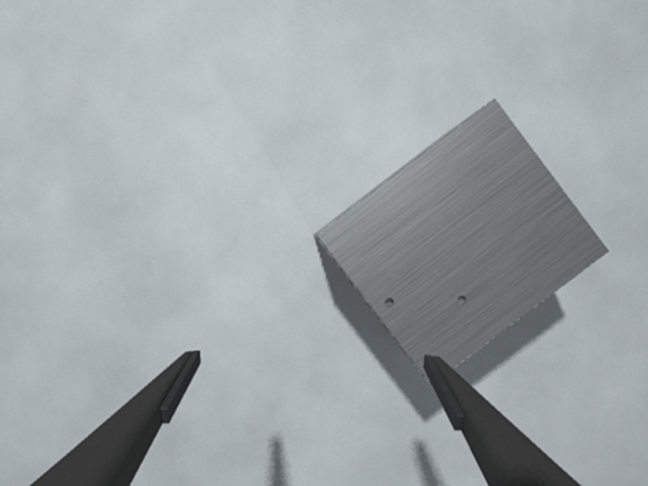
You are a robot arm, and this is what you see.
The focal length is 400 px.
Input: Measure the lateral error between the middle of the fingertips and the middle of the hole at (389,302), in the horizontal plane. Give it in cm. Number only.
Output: 4
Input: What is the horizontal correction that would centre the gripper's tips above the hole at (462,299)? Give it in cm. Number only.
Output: 7
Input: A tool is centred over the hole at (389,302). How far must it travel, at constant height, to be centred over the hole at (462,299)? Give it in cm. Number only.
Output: 3
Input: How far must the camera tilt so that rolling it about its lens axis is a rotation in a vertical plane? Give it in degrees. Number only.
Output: 87
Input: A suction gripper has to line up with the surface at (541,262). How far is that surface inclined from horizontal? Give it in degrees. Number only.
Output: 0
